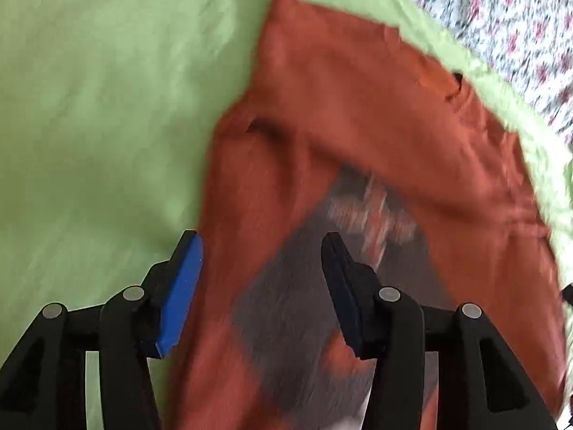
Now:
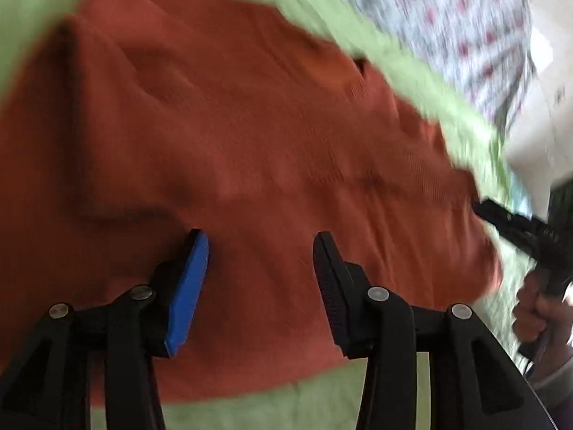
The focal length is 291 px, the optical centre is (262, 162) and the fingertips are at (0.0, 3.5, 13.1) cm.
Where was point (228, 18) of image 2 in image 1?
[364, 33]
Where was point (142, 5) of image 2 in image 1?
[308, 16]
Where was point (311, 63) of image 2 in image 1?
[421, 73]
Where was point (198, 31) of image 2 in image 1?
[344, 40]
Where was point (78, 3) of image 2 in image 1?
[263, 10]
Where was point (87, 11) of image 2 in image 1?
[271, 16]
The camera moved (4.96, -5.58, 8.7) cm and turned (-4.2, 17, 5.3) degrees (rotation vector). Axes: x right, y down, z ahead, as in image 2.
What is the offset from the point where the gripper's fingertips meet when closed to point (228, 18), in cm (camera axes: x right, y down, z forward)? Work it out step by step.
In image 1: (364, 33)
Lens distortion: too large to triangulate
Depth by eye ~ 24.3 cm
Right of the camera ~ -3.1 cm
Down from the camera ~ -13.2 cm
Offset = (right, down, depth) - fingertips = (-3.1, -13.2, 24.3) - (0.0, 3.5, 13.1) = (-3.1, -16.7, 11.2) cm
Would the fingertips close on that exact spot? no
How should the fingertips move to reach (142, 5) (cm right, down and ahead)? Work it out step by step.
In image 1: (308, 16)
Lens distortion: too large to triangulate
Depth by eye ~ 18.2 cm
Right of the camera ~ -8.9 cm
Down from the camera ~ -11.7 cm
Offset = (right, down, depth) - fingertips = (-8.9, -11.7, 18.2) - (0.0, 3.5, 13.1) = (-8.9, -15.2, 5.1) cm
Would the fingertips close on that exact spot? no
